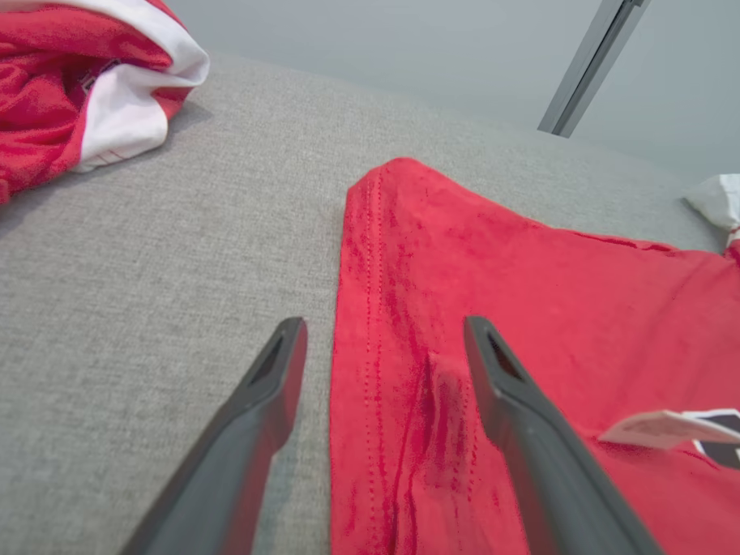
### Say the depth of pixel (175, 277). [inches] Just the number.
6

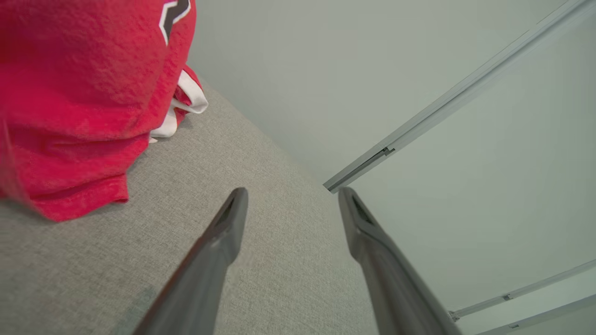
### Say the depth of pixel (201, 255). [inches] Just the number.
3

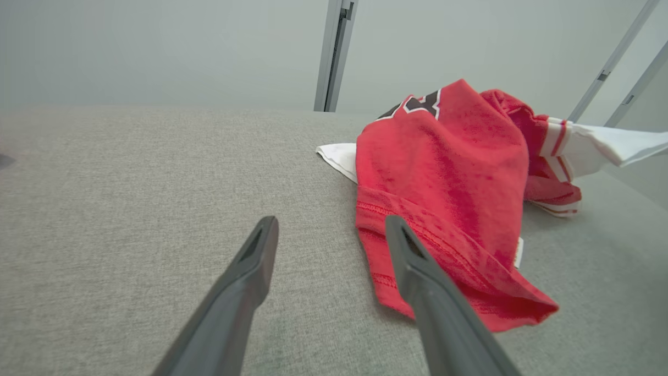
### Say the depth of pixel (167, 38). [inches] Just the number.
21

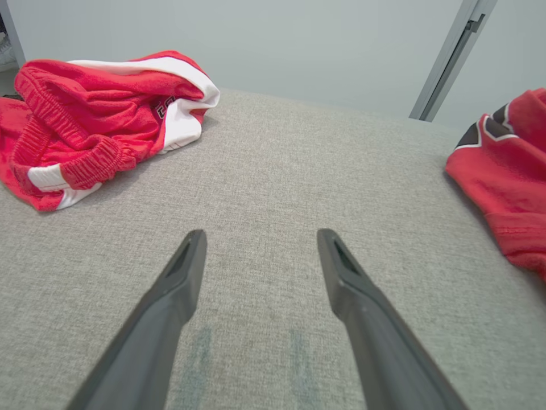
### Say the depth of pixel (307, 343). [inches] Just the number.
6

